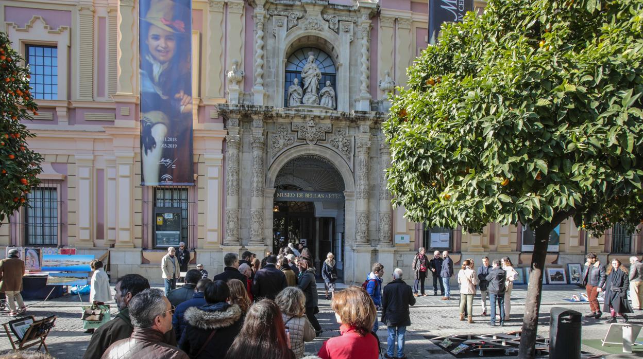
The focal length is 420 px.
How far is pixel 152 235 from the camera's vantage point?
47.6 ft

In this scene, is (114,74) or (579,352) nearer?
(579,352)

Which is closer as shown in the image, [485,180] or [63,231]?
[485,180]

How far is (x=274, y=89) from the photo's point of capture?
15.0 meters

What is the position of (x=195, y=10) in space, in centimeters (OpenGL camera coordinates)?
(-443, 594, -1485)

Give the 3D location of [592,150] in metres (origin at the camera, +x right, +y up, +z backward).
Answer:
(3.32, 0.35, -5.20)

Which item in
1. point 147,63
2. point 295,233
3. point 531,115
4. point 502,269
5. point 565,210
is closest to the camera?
point 531,115

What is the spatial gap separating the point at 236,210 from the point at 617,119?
11477 millimetres

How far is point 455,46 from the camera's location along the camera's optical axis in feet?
26.7

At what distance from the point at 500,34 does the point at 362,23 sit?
879cm

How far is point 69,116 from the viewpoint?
47.4 ft

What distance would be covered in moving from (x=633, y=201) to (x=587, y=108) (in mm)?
2321

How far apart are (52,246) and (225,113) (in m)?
7.36

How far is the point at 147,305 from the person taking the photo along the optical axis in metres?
3.08

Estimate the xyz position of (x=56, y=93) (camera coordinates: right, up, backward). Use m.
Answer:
(-9.03, 2.93, -14.48)

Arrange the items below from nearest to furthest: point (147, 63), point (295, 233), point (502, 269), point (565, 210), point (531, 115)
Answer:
point (531, 115), point (565, 210), point (502, 269), point (147, 63), point (295, 233)

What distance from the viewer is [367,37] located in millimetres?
15320

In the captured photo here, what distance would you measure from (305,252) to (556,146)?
6560 millimetres

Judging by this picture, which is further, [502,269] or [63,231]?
[63,231]

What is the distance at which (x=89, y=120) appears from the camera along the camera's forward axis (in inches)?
568

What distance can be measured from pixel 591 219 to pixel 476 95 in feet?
9.76

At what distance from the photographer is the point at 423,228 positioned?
1566cm

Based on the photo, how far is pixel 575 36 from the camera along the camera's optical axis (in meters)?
6.47
